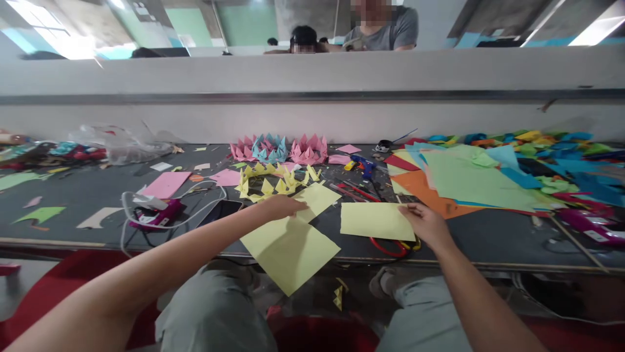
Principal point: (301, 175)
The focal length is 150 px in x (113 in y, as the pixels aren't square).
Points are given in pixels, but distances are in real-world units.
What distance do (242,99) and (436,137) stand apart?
98.4cm

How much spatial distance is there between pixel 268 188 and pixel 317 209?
6.05 inches

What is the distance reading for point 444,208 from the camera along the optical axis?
0.423 m

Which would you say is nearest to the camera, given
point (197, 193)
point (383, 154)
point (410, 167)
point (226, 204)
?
point (226, 204)

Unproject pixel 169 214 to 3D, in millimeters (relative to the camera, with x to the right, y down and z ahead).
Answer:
(-339, 132, 395)

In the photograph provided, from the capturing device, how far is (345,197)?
446 millimetres

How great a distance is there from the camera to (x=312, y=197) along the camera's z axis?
453mm

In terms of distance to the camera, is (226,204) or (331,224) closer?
(331,224)

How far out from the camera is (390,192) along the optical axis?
467mm

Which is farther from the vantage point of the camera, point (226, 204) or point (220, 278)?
point (226, 204)

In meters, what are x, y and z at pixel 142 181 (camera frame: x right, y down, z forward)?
(-0.546, 0.028, 0.528)

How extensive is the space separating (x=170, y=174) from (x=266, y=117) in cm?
51.9

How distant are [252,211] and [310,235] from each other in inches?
6.36

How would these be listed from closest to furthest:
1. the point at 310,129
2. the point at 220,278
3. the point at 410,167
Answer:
1. the point at 220,278
2. the point at 410,167
3. the point at 310,129

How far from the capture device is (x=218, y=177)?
0.529 meters

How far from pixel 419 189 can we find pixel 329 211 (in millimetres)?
309

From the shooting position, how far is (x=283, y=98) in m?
0.869

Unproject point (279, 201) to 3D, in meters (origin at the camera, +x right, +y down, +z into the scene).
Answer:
(-0.049, 0.074, 0.325)

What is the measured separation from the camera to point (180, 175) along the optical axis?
0.545m

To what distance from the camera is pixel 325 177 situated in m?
0.526

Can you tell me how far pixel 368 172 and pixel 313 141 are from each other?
0.275m

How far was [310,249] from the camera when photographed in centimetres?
32.8

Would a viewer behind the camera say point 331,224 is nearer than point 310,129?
Yes
